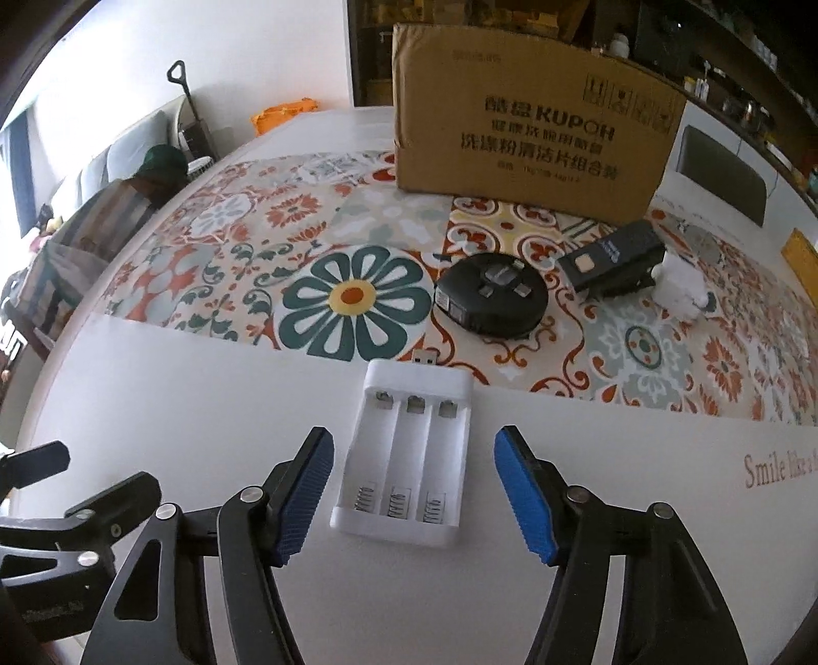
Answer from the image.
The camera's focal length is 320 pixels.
The breadth of the white battery holder at <404, 469> is about 4.6 cm.
From the lens, the cardboard box at <521, 118> is about 17.3 cm away.
The white battery holder at <404, 469> appears at a camera distance of 11.8 cm.
